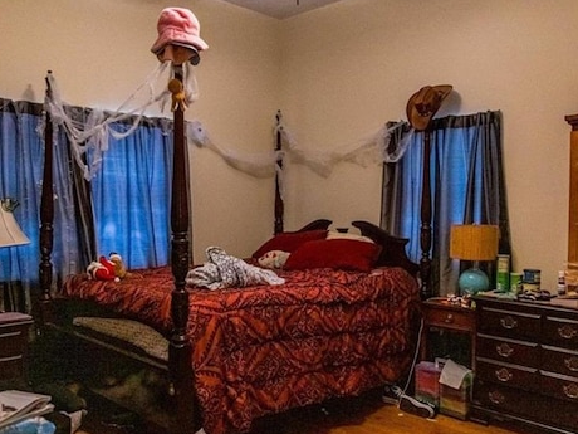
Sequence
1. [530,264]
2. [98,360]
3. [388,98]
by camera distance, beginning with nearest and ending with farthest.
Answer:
[98,360] → [530,264] → [388,98]

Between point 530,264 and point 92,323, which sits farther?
point 530,264

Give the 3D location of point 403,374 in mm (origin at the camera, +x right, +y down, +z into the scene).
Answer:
(762, 1042, 3717)

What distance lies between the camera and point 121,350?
2.83 metres

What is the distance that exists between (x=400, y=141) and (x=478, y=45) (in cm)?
86

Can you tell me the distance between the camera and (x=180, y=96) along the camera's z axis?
255cm

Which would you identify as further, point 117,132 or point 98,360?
point 117,132

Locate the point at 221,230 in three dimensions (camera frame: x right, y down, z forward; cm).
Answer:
(-59, 12, 483)

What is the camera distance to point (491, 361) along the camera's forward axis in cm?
332

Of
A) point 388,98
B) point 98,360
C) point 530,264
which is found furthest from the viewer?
point 388,98

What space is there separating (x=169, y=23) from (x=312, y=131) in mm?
2667

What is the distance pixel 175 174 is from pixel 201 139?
6.90 feet

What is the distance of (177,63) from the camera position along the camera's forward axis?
261cm

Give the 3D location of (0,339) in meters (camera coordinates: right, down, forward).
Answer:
(-1.60, 0.68, 3.06)

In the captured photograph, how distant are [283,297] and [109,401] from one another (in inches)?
43.1

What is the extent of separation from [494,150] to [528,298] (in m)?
1.06

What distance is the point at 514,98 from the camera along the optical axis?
12.3ft

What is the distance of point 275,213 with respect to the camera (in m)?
5.19

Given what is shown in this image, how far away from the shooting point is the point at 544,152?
3.62m

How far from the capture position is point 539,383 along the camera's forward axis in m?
3.13

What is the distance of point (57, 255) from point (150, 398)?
147 cm

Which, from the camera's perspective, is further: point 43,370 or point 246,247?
point 246,247

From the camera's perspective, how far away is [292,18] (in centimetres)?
525
